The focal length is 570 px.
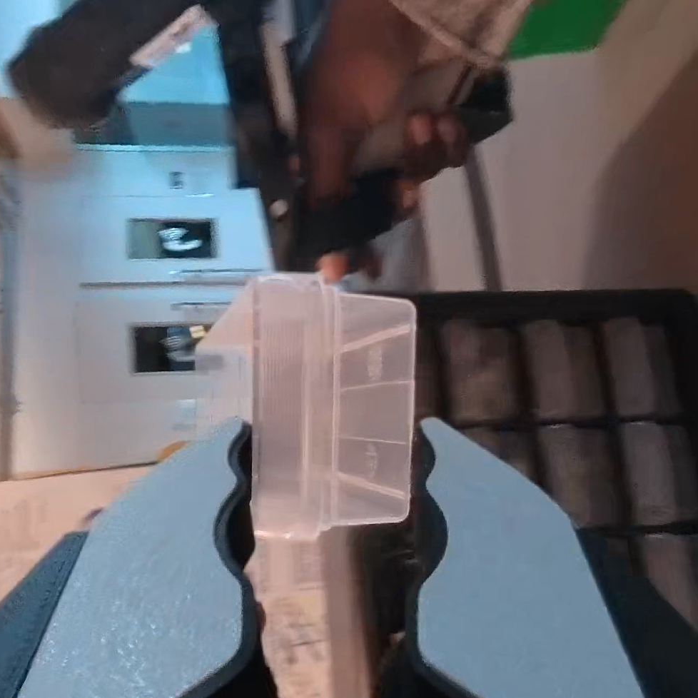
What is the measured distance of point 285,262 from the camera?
253mm

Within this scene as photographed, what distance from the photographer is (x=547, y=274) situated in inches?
20.56

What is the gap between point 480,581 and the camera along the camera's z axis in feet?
0.255

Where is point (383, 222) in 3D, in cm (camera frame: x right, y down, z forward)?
(1.5, -5.2, 27.0)

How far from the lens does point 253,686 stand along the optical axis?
0.066 m

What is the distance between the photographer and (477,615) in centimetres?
7.2

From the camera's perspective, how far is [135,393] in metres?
4.917

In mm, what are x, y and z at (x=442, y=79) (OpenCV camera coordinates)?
(38, -103, 259)

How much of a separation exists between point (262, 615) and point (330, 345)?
44.5cm

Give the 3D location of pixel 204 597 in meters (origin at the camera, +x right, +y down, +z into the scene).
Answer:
(-0.020, 0.035, 0.075)

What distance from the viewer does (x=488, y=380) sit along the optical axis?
309mm

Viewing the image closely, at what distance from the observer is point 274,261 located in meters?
0.254

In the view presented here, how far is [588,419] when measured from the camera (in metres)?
0.311
